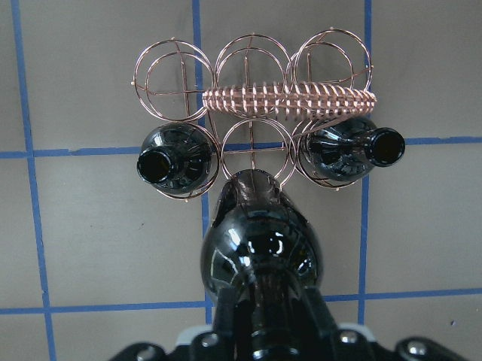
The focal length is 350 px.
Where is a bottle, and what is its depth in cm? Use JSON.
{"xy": [175, 157], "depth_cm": 25.6}
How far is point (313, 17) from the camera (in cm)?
48.1
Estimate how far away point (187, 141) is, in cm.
33.4
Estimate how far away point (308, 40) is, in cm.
48.4
